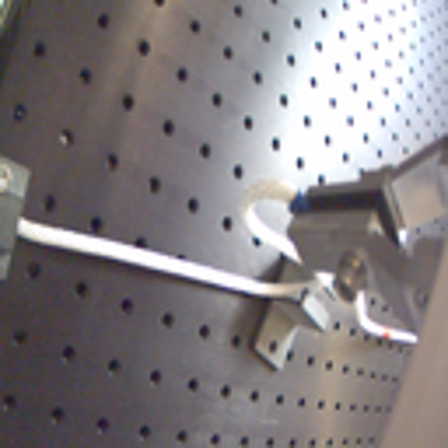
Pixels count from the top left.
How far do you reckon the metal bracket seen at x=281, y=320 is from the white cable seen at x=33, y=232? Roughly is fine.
160 mm
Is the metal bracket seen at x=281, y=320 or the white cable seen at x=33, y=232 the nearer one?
the white cable
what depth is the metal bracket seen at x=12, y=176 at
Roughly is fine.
140 mm
